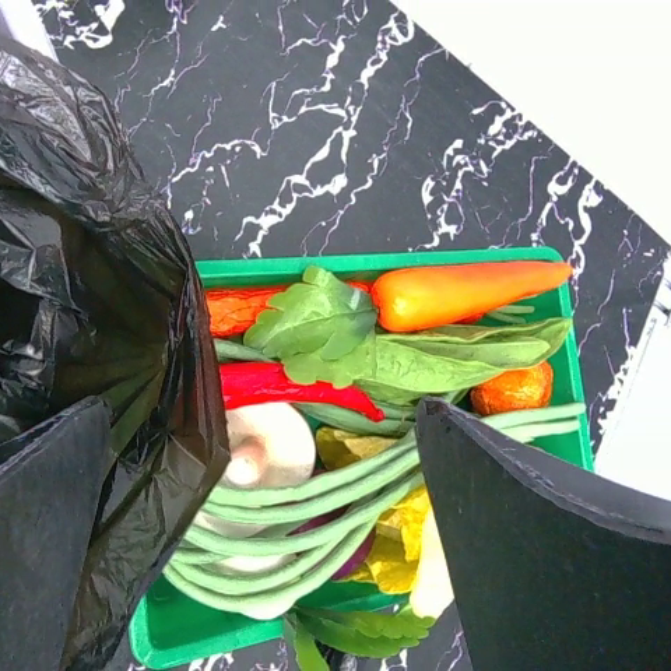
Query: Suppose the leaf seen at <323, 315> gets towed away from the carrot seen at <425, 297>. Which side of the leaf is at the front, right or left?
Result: left
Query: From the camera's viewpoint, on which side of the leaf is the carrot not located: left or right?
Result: left
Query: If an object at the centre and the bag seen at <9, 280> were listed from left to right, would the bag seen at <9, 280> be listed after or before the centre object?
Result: before
